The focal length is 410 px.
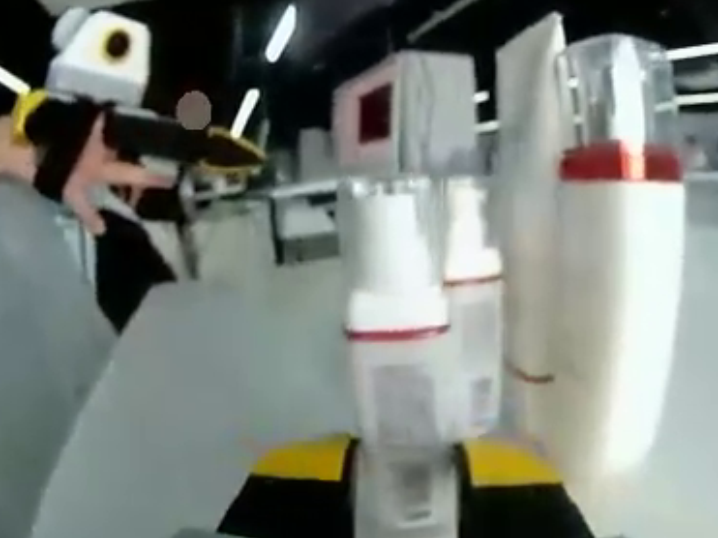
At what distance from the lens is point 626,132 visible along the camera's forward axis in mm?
107

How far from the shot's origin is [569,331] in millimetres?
123

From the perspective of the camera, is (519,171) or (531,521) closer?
(531,521)

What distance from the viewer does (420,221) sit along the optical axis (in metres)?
0.098

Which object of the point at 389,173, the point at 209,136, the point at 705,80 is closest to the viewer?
the point at 209,136

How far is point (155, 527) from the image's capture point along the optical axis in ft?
0.412

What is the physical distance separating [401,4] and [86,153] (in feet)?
1.852

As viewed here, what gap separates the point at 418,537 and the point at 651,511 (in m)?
0.086

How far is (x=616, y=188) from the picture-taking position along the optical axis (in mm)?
105

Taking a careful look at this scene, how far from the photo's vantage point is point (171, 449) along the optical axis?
0.181 meters

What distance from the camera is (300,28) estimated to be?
100.7cm

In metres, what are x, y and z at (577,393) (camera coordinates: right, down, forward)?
(0.074, 0.044, 0.123)

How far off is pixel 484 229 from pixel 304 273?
0.465 m

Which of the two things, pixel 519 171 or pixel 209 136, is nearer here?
pixel 519 171

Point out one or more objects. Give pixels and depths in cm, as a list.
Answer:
- small pump bottle (399,349): 9.9 cm

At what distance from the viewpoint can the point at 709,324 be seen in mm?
242

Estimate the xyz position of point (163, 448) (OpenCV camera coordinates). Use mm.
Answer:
(-104, 93, 182)

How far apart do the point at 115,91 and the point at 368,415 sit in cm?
28.4
